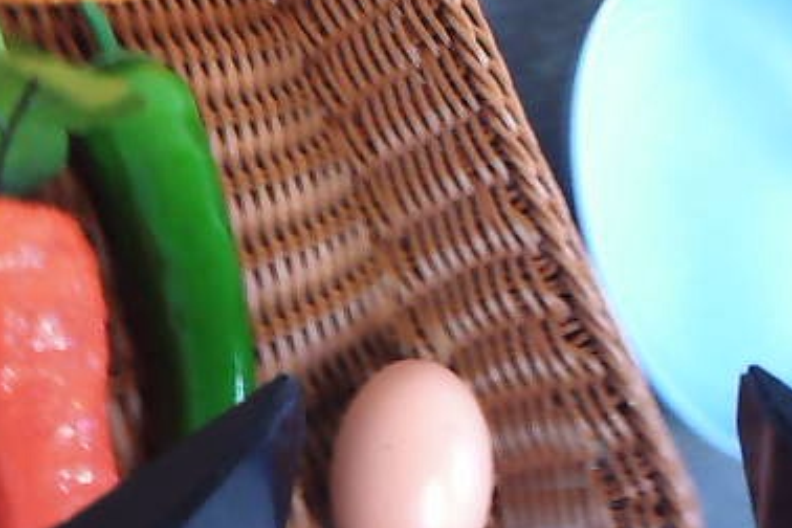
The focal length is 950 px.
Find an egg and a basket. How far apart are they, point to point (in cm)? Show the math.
Egg: pixel (411, 466), depth ≈ 24.9 cm
Basket: pixel (403, 225), depth ≈ 30.7 cm
Gap in the image plane ≈ 6.0 cm
Depth gap = 30.7 - 24.9 = 5.8 cm
Total distance = √(gap in the image plane² + depth gap²) = √(6.0² + 5.8²) = 8.3 cm
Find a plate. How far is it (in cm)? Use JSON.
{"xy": [746, 242], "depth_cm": 44.3}
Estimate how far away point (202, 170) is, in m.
0.246
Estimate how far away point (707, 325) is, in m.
0.406
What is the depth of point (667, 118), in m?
0.438
